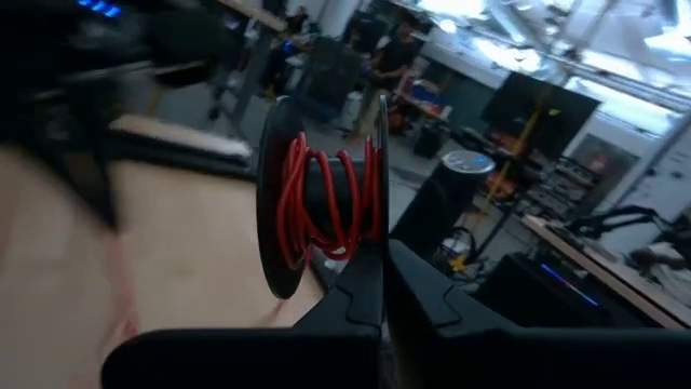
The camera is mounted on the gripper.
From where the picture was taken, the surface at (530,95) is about 236.0 centimetres away.
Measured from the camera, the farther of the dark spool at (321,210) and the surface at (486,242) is the surface at (486,242).
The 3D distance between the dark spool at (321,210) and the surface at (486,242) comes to 283.0 centimetres.
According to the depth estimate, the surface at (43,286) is 32.0 centimetres from the camera.
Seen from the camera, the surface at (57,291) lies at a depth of 32.3 centimetres.
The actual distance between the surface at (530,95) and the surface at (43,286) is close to 265.3 centimetres.
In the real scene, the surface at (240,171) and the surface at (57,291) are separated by 38.7 centimetres, point to point.
